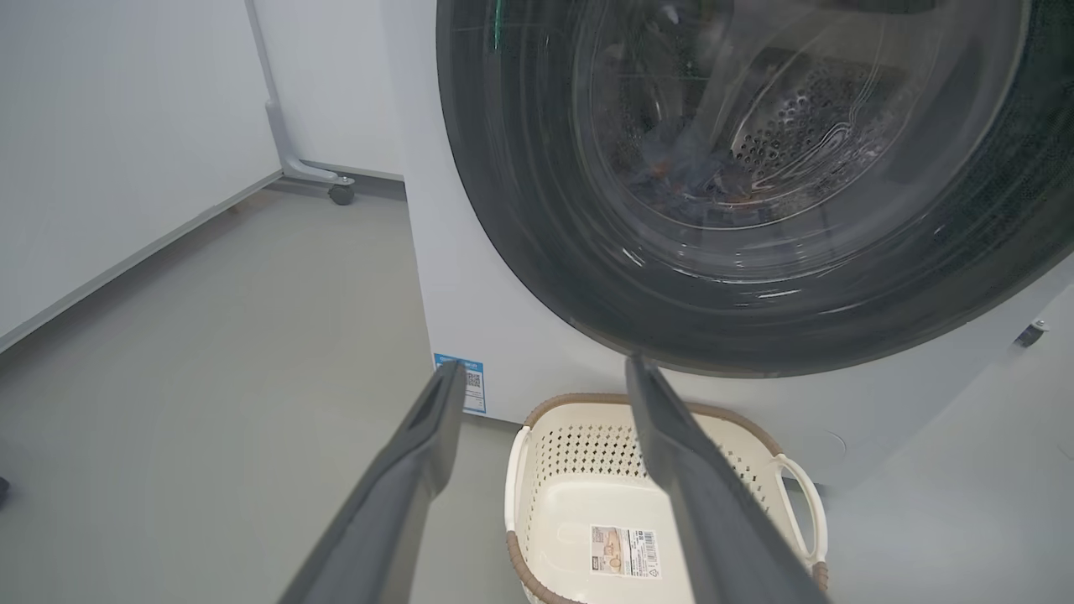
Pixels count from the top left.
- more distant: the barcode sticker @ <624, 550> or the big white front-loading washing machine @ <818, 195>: the barcode sticker
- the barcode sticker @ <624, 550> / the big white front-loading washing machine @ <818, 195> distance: 426 mm
